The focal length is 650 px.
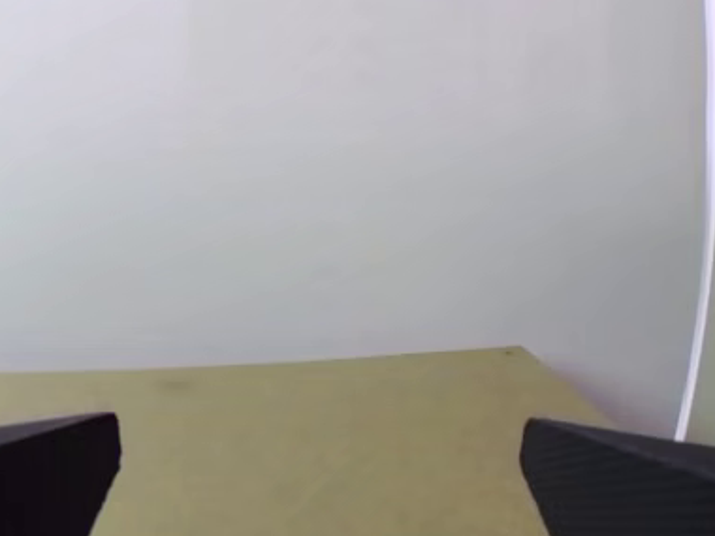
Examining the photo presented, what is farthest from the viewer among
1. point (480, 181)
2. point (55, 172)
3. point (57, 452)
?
point (480, 181)

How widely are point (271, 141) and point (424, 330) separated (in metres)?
0.23

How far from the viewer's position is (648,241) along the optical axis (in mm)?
655

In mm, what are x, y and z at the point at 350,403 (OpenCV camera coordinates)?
(-5, 102, 479)

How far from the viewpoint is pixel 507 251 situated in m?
0.62

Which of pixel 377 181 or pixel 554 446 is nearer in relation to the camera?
pixel 554 446

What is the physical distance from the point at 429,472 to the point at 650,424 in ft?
1.49

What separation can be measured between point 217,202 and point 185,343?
13.3 cm

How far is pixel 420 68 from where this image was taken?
0.57m

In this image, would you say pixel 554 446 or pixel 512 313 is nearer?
pixel 554 446

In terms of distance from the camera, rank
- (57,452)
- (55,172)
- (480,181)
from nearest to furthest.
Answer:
1. (57,452)
2. (55,172)
3. (480,181)

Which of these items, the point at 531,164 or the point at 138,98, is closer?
the point at 138,98

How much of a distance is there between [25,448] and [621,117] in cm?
65.8

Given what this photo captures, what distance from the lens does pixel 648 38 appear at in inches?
23.95

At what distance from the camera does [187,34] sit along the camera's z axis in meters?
0.53

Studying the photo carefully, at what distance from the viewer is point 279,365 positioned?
1.814 feet

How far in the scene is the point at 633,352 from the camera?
2.234ft

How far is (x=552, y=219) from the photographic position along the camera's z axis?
0.63 m

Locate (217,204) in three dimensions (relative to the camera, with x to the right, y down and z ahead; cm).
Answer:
(-12.3, -5.7, 55.9)

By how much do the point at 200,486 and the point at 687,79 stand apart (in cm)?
62.8

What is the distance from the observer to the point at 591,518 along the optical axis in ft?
0.28

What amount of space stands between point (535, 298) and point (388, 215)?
177mm

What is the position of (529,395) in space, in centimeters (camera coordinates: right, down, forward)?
(13.4, 9.9, 48.3)
